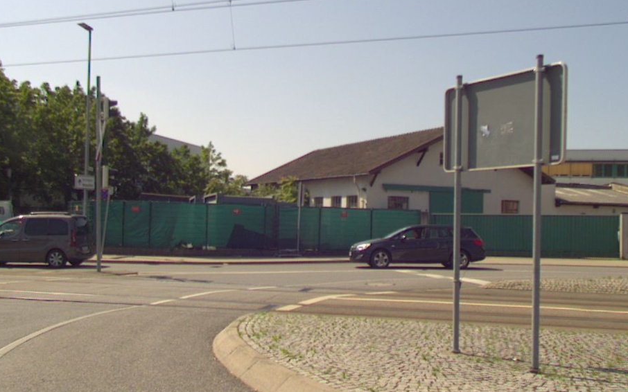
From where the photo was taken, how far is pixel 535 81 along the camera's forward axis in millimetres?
6327

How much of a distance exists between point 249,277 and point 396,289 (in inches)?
223

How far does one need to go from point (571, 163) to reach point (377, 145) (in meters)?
45.5

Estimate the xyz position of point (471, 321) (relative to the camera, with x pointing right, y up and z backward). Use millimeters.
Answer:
(2625, -2046, -11798)

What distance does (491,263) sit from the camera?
2370 cm

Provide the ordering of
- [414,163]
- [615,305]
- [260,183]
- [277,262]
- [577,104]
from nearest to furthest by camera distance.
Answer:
[577,104], [615,305], [277,262], [414,163], [260,183]

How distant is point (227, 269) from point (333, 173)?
21.4 meters

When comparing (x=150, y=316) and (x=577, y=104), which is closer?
(x=577, y=104)

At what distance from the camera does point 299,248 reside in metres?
29.2

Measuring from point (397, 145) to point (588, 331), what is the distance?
3686cm

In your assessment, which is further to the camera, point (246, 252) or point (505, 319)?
point (246, 252)

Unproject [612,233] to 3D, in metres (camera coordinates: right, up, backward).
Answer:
(12.68, -1.56, -30.36)

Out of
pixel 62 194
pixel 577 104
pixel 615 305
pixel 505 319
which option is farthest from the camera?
pixel 62 194

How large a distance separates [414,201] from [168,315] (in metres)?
31.5

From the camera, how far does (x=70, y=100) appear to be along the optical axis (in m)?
50.4

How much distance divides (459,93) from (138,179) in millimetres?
53036

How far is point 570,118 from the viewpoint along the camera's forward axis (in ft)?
19.5

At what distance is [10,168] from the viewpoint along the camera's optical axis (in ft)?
145

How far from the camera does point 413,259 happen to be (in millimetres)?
23451

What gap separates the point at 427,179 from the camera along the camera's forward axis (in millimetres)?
42313

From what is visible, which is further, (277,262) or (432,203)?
(432,203)

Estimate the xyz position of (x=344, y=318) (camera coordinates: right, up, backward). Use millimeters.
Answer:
(501, -2024, -11747)

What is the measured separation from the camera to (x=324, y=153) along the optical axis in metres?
60.3
